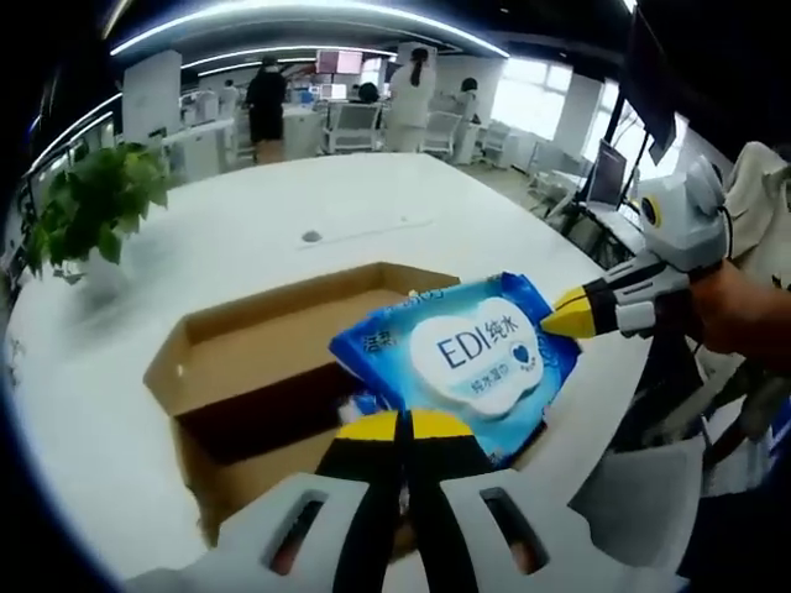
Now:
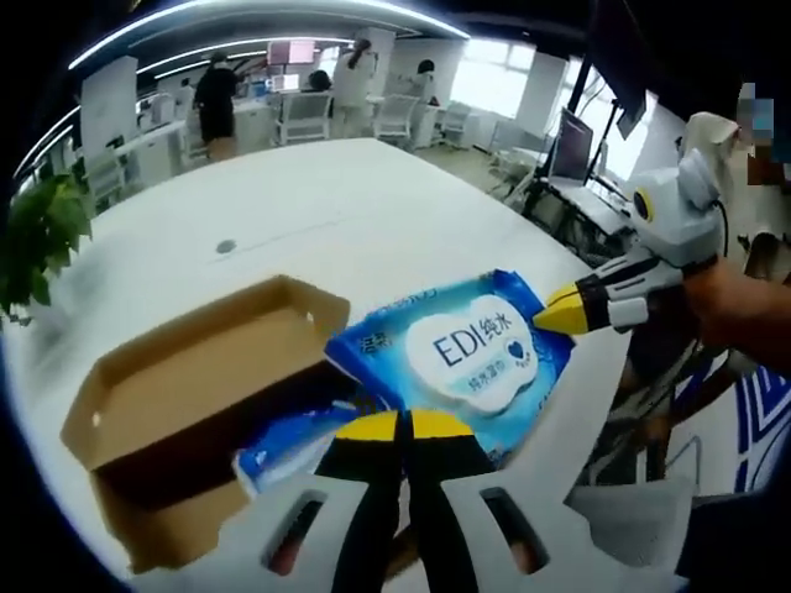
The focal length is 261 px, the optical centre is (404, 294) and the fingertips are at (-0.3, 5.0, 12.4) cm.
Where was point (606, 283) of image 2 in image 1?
[614, 287]
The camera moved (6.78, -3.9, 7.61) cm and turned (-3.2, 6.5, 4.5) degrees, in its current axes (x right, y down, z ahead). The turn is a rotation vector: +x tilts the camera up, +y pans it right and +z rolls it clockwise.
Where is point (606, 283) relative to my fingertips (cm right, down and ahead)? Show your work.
Match in image 1: (614, 287)
Lens distortion: too large to triangulate
Depth by eye: about 16.6 cm
Right of the camera: about 16.4 cm
Down from the camera: about -0.9 cm
From the fingertips = (right, down, depth) - fingertips = (16.4, -0.9, 16.6) - (-0.3, 5.0, 12.4) = (16.7, -5.9, 4.2) cm
Between the fingers? no
